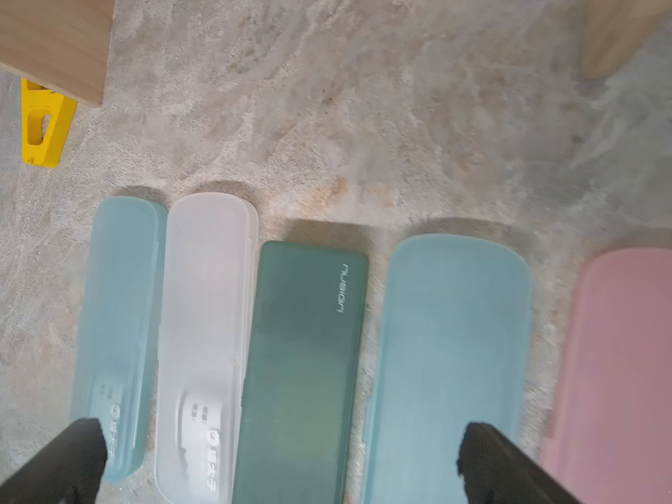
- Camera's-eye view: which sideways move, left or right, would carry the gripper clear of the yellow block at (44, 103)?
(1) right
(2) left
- (1) right
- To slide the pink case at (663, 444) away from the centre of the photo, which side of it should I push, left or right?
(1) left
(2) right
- (1) left
